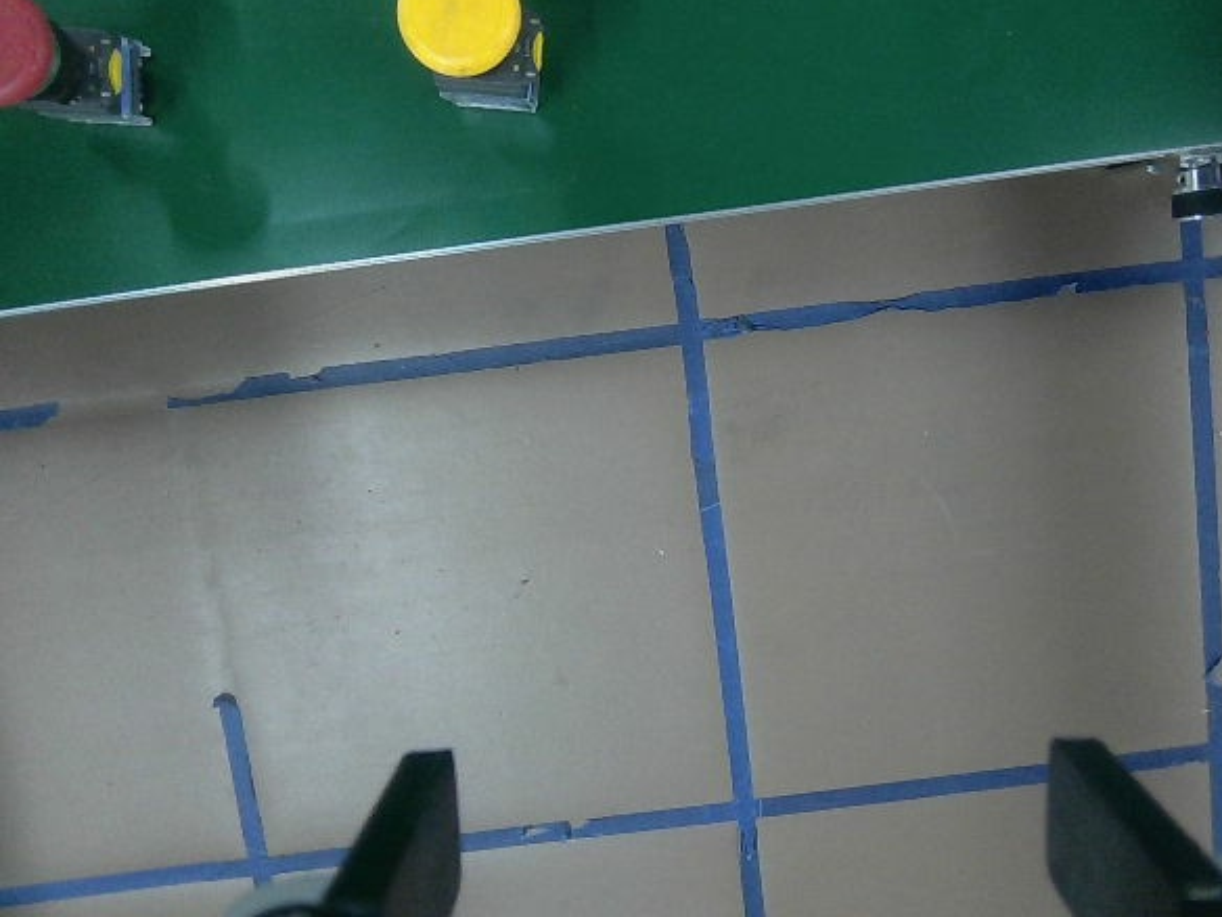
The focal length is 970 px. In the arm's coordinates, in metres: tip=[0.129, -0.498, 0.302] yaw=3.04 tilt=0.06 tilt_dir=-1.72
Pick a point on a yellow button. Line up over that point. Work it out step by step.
Yellow button: at (461, 13)
Going straight down, the gripper lands at: (699, 500)
Gap right in the picture ≈ -0.079 m
Gap up in the picture ≈ 0.184 m
Picture right, in the arm's axes = (cos(yaw), sin(yaw)) = (cos(3.04), sin(3.04)) = (-0.995, 0.101)
Picture up, in the arm's axes = (-sin(yaw), cos(yaw)) = (-0.101, -0.995)
Move = gap right × picture right + gap up × picture up = -0.079 × (-0.995, 0.101) + 0.184 × (-0.101, -0.995) = (0.060, -0.191) m
Goal = tip + move = (0.129, -0.498) + (0.060, -0.191) = (0.189, -0.689) m
Distance to move = √(0.060² + (-0.191)²) = 0.200 m
Lined up before moving (within 0.02 m)? 0.200 ≥ 0.02, so no
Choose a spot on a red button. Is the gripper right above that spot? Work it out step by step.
Red button: at (15, 42)
Going straight down, the gripper lands at: (699, 500)
Gap right in the picture ≈ -0.222 m
Gap up in the picture ≈ 0.173 m
Picture right, in the arm's axes = (cos(yaw), sin(yaw)) = (cos(3.04), sin(3.04)) = (-0.995, 0.101)
Picture up, in the arm's axes = (-sin(yaw), cos(yaw)) = (-0.101, -0.995)
Move = gap right × picture right + gap up × picture up = -0.222 × (-0.995, 0.101) + 0.173 × (-0.101, -0.995) = (0.203, -0.195) m
Goal = tip + move = (0.129, -0.498) + (0.203, -0.195) = (0.332, -0.693) m
Distance to move = √(0.203² + (-0.195)²) = 0.281 m
Lined up (within 0.02 m)? 0.281 ≥ 0.02, so no
